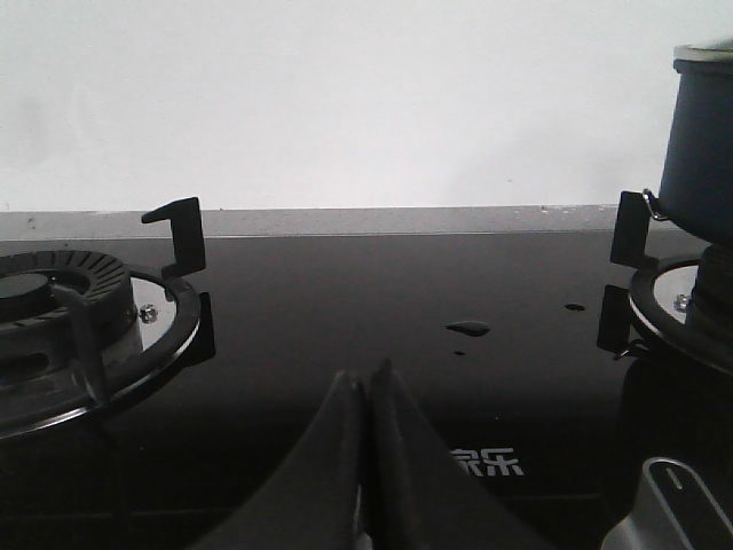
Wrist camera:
gripper-frame offset to the hob knob located at [670, 517] (centimetres; use signs: + is right and up and forward) = [9, -6, 3]
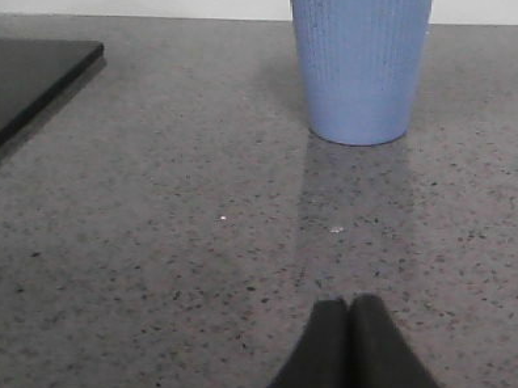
gripper-frame offset to the pale blue ribbed cup located at [361, 28] (centimetres; use signs: + is right and up and forward) = [1, 3, 20]
